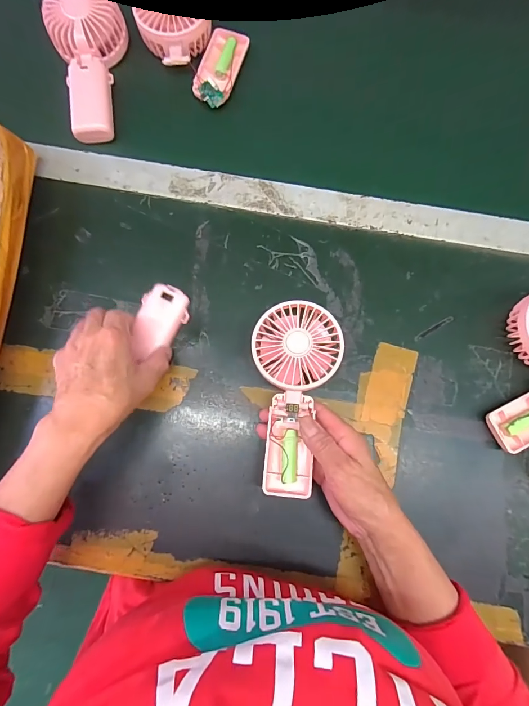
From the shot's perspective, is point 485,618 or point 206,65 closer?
point 485,618

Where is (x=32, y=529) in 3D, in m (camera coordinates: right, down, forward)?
(-0.162, 0.124, 0.247)

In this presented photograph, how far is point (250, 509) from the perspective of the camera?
352 mm

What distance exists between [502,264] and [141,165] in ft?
1.410

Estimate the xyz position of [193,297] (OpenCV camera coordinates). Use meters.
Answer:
(-0.079, -0.061, 0.388)

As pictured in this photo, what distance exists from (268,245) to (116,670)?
375 millimetres

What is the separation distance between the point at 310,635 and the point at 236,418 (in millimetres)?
200

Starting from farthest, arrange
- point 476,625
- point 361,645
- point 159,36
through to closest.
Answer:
point 159,36, point 476,625, point 361,645

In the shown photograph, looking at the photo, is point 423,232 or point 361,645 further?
point 423,232

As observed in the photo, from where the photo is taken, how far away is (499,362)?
0.385 m

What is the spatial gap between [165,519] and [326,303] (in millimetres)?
281

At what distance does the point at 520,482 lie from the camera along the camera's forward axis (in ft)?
1.196

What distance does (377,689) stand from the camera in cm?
18.6

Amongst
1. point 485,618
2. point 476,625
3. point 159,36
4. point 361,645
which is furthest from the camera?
point 159,36

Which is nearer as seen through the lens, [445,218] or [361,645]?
[361,645]

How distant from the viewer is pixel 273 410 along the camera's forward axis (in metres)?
0.348

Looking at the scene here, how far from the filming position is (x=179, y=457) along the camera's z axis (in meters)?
0.363

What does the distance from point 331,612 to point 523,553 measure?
24.6 cm

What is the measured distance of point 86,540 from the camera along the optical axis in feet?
1.121

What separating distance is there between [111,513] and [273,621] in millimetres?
206

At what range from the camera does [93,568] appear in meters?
0.339

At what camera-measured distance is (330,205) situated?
1.318ft

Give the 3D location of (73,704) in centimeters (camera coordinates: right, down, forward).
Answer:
(-10.3, 18.9, 18.9)
